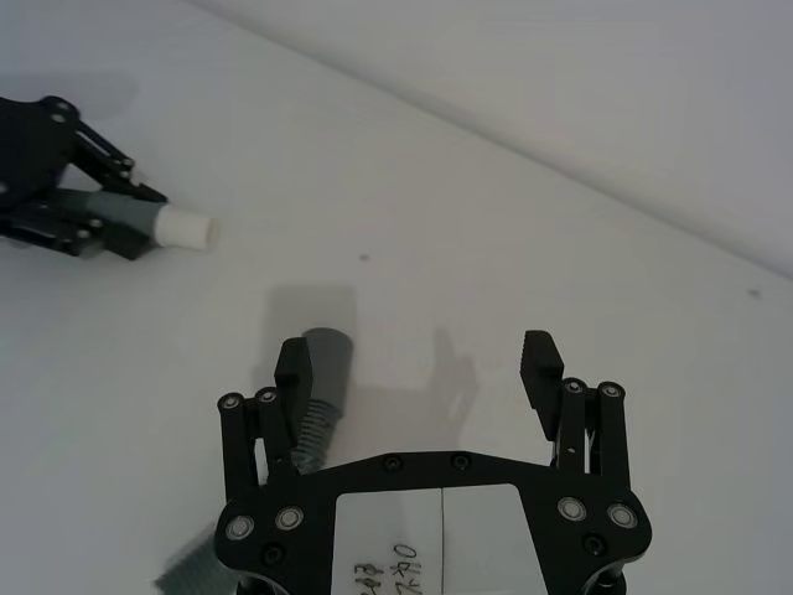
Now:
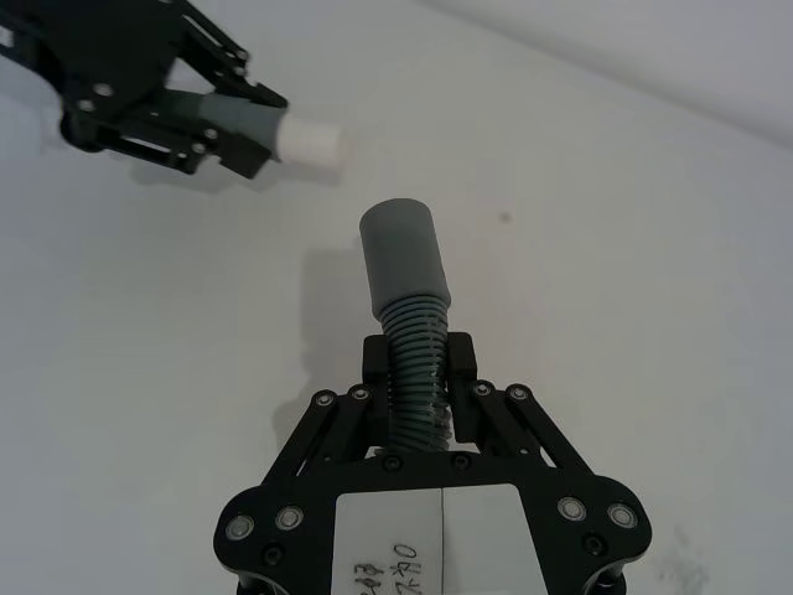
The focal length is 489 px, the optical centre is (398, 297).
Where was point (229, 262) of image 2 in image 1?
[98, 308]
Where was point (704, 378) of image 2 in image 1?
[508, 426]
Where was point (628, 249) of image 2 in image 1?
[459, 314]
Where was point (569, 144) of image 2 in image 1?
[421, 222]
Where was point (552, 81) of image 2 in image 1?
[416, 167]
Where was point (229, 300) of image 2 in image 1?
[92, 343]
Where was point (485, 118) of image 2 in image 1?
[352, 195]
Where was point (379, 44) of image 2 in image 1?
[270, 124]
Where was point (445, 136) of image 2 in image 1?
[314, 209]
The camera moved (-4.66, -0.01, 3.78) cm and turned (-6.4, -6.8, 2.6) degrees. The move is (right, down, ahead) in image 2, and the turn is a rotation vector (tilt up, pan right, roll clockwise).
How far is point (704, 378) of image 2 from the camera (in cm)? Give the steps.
Same point in image 1: (508, 426)
Lens distortion: small
With the camera's turn undone = (508, 426) rotated by (6.4, 6.8, -2.6) degrees = (572, 366)
Shift in x = 572 - 704 = -132 px
Pixels from centre = 572 - 398 = 174 px
Depth = (focal length * move right - pixels from centre * move ahead) / shift = (489 * (-4.66) - 174 * 3.78) / (-132) = (-2278.74 - 657.72) / (-132) = -2936.46 / (-132) = 22.2 cm
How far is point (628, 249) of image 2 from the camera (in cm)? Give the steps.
Same point in image 1: (459, 314)
Lens distortion: small
With the camera's turn undone = (459, 314) rotated by (6.4, 6.8, -2.6) degrees = (519, 255)
Shift in x = 519 - 628 = -109 px
Pixels from centre = 519 - 398 = 121 px
Depth = (focal length * move right - pixels from centre * move ahead) / shift = (489 * (-4.66) - 121 * 3.78) / (-109) = (-2278.74 - 457.38) / (-109) = -2736.12 / (-109) = 25.1 cm
